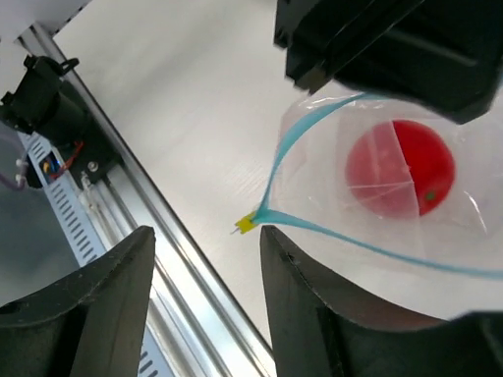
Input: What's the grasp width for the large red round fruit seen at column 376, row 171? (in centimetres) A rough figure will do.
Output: Approximately 9 cm.
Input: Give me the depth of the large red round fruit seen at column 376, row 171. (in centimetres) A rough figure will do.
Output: Close to 35 cm.
